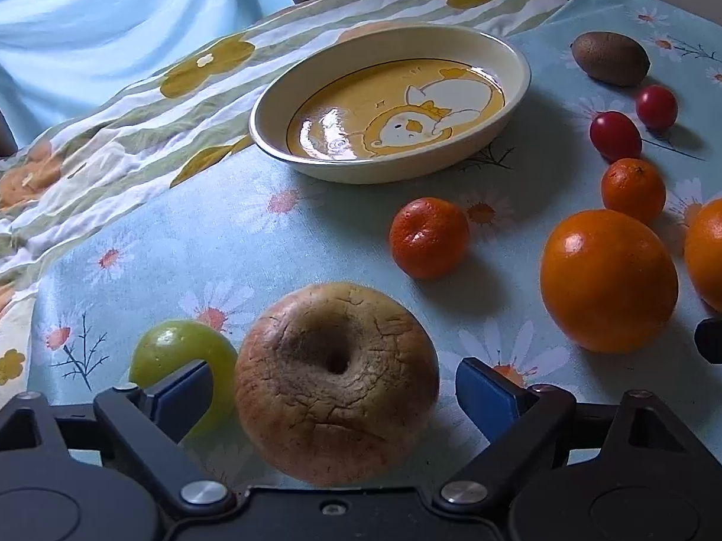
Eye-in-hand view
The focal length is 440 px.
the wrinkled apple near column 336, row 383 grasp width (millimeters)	63
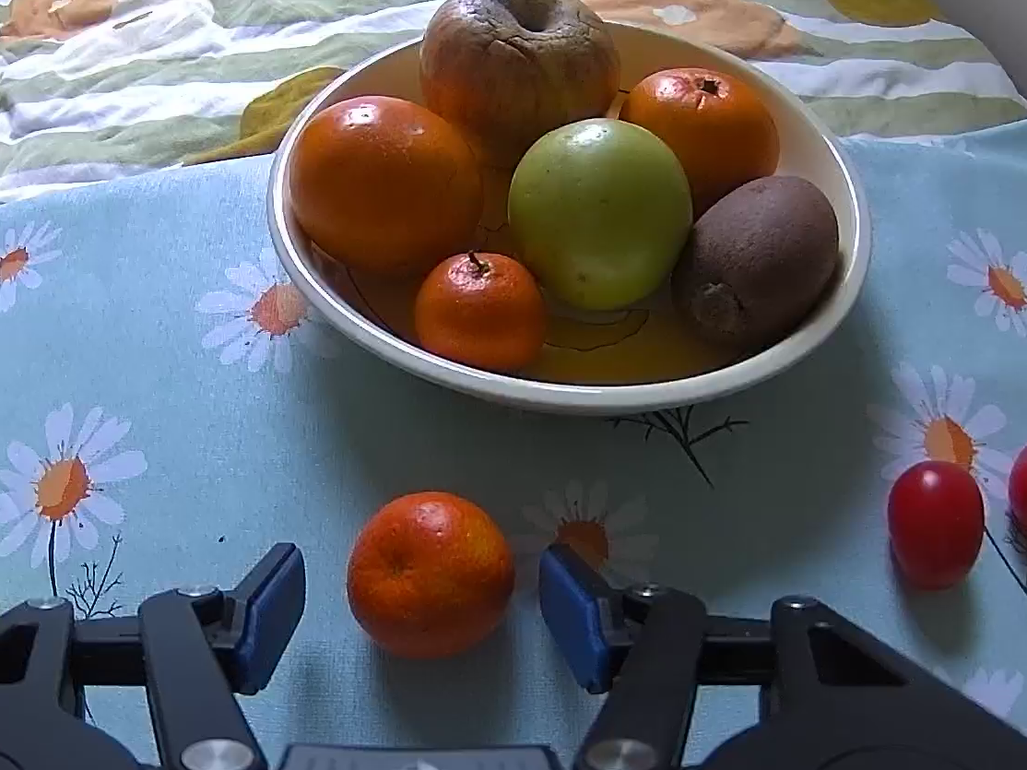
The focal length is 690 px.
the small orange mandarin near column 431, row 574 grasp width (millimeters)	37
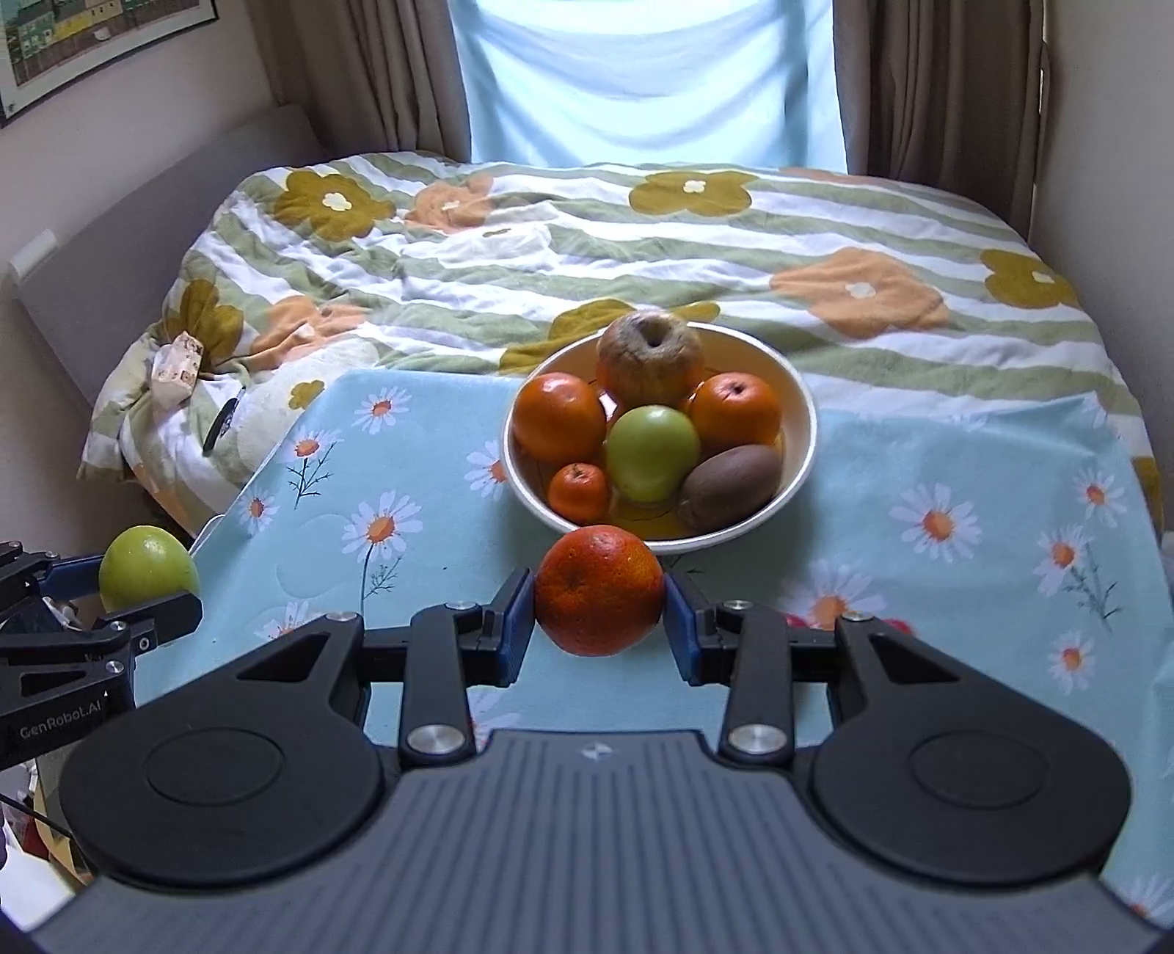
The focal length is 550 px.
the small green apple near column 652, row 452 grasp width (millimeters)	50
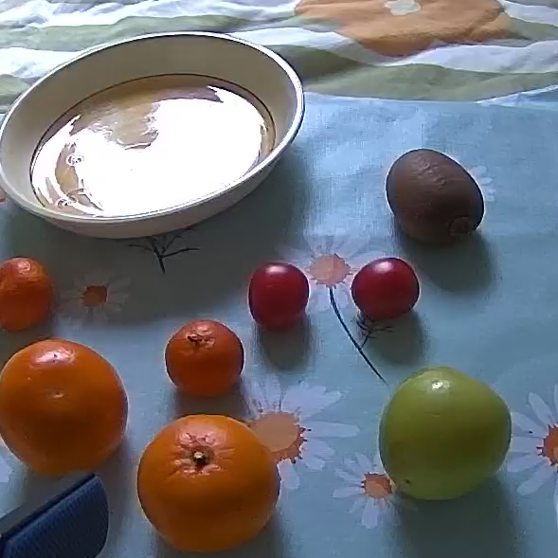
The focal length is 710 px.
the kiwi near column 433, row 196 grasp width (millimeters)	48
